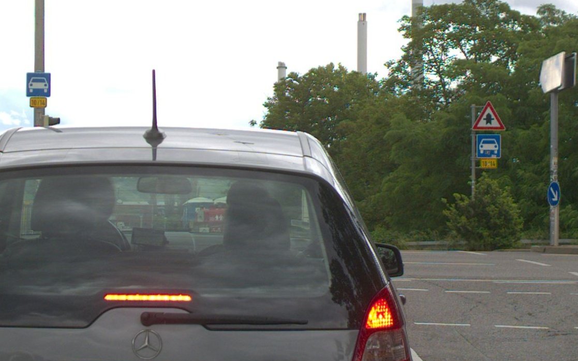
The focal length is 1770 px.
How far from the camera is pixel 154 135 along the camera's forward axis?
6137mm

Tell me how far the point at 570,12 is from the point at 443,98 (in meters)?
12.9

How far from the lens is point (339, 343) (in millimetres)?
5208

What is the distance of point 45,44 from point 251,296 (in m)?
38.9

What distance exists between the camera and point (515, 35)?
72.3 metres

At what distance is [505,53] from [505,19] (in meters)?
1.59

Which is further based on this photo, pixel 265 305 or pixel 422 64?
pixel 422 64

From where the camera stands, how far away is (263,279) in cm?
560

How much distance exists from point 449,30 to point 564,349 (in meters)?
60.0

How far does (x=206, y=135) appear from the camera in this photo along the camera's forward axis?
6.06m

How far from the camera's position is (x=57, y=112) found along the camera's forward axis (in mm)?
45991

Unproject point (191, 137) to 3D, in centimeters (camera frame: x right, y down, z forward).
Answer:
(-35, -15, 640)

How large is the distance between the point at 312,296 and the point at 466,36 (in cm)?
6840

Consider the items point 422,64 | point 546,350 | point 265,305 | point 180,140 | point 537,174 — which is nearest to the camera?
point 265,305

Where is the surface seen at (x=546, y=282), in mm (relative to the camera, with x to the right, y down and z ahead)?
(3083, 1212, 21317)

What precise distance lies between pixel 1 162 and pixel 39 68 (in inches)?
1507

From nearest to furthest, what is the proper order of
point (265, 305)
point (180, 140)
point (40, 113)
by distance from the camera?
1. point (265, 305)
2. point (180, 140)
3. point (40, 113)

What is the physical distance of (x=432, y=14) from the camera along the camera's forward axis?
76.9 metres

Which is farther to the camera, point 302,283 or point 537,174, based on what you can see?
point 537,174

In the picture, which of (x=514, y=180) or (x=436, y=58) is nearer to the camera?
(x=514, y=180)

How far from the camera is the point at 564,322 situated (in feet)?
53.9

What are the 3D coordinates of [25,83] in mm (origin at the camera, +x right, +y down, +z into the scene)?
(-6491, -2371, 43409)

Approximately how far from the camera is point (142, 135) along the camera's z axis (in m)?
6.14
